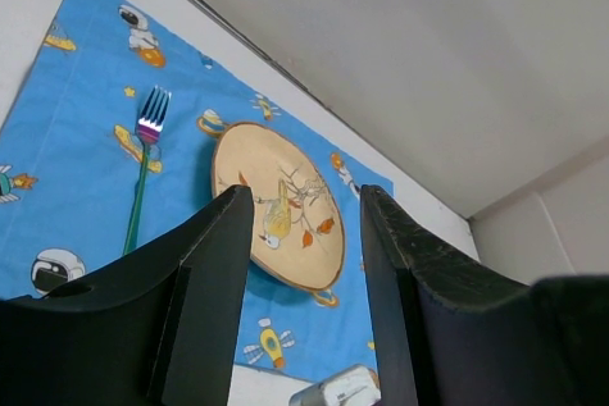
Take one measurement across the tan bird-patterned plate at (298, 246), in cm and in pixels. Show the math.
Real size ≈ 22.7 cm
Edge pixels: (233, 124), (336, 303)
Size in the image = √((336 - 233)² + (303 - 124)²) = 207 px
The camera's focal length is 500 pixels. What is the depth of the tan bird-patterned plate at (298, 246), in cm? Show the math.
Distance = focal length · real size / size in the image = 500 · 22.7 / 207 = 54.8 cm
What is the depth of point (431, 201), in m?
0.965
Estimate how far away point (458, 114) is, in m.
0.900
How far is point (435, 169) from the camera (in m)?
0.993
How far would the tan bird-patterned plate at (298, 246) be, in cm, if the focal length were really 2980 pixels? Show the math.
Distance = focal length · real size / size in the image = 2980 · 22.7 / 207 = 326.8 cm
